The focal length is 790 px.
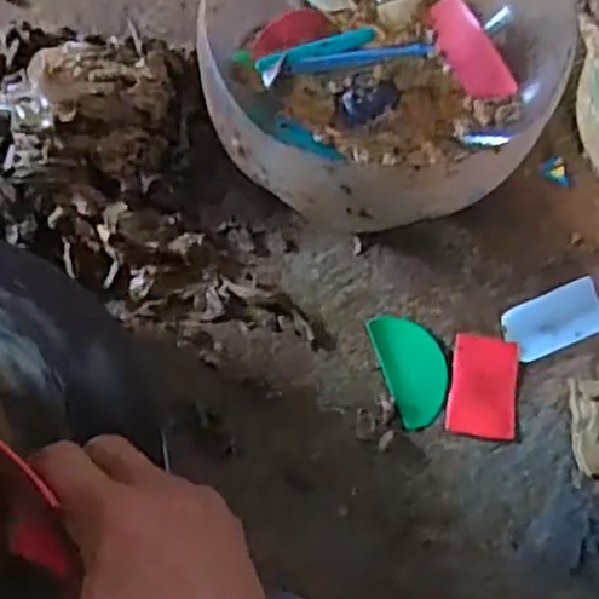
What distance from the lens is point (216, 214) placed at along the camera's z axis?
0.617 m

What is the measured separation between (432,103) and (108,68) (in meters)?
0.249

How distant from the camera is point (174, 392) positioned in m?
0.572

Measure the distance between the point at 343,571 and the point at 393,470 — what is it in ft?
0.258

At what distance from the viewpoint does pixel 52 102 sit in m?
0.547

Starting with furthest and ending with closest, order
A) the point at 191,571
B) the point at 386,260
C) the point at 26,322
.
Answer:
1. the point at 386,260
2. the point at 26,322
3. the point at 191,571

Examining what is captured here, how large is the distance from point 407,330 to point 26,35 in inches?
14.97

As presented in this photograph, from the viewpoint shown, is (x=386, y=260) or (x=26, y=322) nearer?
(x=26, y=322)

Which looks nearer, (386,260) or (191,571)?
(191,571)

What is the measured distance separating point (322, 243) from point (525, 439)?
20.5 centimetres

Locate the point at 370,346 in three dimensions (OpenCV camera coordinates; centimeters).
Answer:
(5.2, 3.5, 58.7)

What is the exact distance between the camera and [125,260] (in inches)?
23.18

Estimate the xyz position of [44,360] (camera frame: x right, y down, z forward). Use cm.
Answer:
(-16.1, 3.8, 48.9)

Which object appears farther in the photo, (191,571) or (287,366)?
(287,366)

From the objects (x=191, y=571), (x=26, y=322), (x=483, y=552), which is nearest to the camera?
(x=191, y=571)

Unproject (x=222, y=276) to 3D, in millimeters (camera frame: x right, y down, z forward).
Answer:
(-59, -17, 598)

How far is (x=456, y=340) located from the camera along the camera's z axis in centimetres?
59.3

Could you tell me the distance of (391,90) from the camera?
2.061 ft

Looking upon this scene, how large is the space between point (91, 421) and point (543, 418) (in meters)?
0.319

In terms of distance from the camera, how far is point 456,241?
0.617m

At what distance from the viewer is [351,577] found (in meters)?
0.544

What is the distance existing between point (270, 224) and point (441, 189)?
0.153 meters

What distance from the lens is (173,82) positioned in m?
0.611
